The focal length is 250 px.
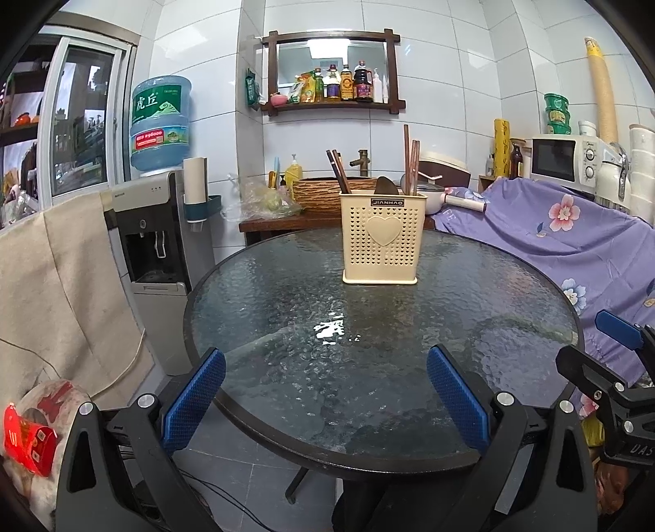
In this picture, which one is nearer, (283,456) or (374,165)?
(283,456)

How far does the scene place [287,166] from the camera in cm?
128.3

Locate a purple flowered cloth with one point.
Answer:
[565, 246]

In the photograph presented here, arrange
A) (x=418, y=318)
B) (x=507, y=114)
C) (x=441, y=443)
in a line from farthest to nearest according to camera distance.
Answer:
(x=507, y=114) → (x=418, y=318) → (x=441, y=443)

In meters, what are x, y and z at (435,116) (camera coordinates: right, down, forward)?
(0.620, -0.912, 1.126)

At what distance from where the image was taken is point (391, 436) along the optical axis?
0.178 m

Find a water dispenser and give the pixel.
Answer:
(158, 262)

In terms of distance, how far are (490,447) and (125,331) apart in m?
1.181

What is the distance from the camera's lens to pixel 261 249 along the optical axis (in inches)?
25.13

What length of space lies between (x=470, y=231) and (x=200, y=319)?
0.948 meters

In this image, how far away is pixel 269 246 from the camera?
661 millimetres

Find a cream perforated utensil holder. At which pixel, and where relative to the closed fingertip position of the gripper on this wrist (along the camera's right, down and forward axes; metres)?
[382, 237], offset (0.089, -0.096, 0.266)

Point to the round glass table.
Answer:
(287, 311)

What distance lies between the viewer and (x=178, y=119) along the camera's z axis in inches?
27.02

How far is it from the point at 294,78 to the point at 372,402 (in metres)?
1.502

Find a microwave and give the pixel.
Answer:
(567, 158)

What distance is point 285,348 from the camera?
292 mm

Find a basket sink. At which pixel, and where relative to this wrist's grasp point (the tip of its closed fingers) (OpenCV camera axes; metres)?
(324, 192), offset (-0.012, -0.357, 0.814)

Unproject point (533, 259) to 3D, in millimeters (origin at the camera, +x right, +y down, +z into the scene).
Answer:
(744, -58, 681)

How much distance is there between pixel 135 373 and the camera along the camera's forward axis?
80.5 cm

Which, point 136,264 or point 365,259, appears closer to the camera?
point 365,259

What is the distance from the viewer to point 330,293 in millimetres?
417

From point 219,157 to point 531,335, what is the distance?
1.139m
